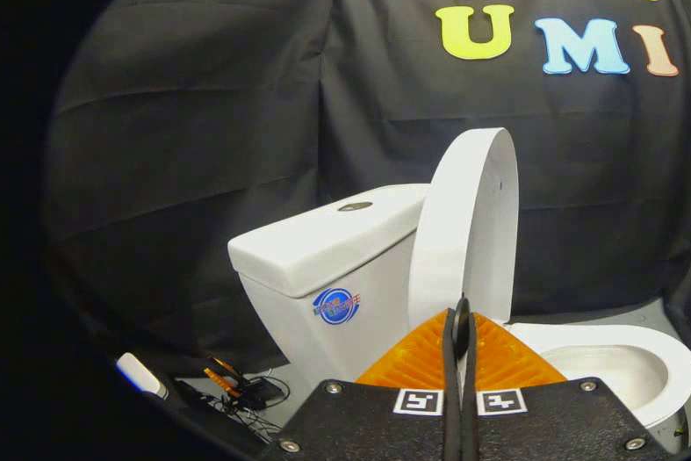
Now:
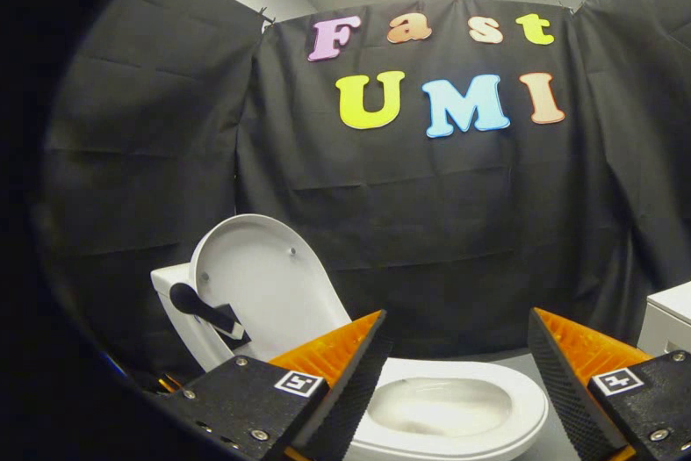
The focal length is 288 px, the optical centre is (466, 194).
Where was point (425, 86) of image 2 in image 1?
[538, 22]
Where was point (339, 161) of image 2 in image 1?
[443, 91]
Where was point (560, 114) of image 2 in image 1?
[674, 69]
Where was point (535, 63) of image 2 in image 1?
[645, 16]
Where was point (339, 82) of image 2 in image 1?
[439, 12]
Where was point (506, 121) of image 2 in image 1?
[625, 67]
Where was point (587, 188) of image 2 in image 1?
out of view
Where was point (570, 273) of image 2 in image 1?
[668, 233]
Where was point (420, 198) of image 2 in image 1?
[536, 138]
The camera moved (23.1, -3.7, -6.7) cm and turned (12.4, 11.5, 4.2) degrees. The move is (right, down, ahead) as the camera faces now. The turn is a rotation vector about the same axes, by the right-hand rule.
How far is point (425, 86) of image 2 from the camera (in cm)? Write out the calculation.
In image 1: (538, 22)
Lens distortion: too large to triangulate
Estimated depth ≈ 126.8 cm
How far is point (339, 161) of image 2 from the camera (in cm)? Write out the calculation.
In image 1: (443, 91)
Lens distortion: too large to triangulate
Estimated depth ≈ 115.6 cm
